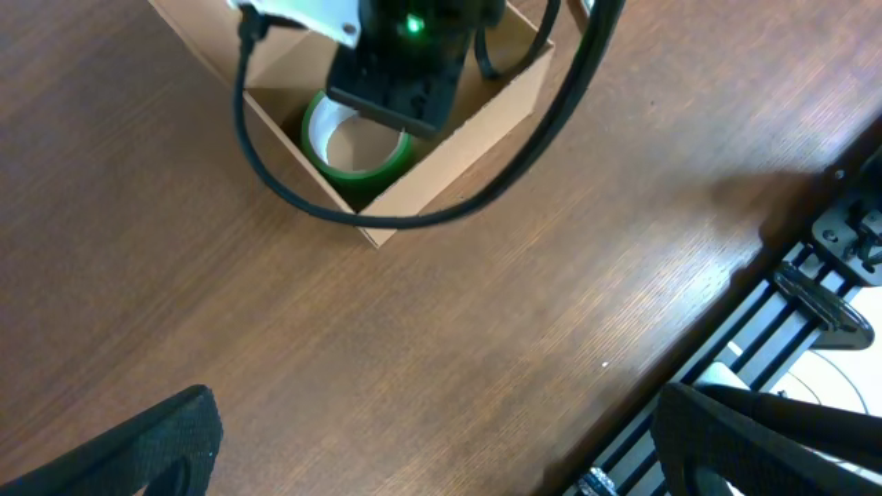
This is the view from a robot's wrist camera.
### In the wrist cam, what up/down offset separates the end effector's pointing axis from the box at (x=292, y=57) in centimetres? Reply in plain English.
Just 5 centimeters up.

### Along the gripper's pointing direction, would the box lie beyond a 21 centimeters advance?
yes

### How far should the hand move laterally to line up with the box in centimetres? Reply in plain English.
11 centimeters to the left, more or less.

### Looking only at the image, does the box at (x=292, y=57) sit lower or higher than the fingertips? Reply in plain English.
The box at (x=292, y=57) is higher in the image.

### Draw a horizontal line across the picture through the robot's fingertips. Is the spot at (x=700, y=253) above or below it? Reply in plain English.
The spot at (x=700, y=253) appears above the robot's fingertips in the picture.

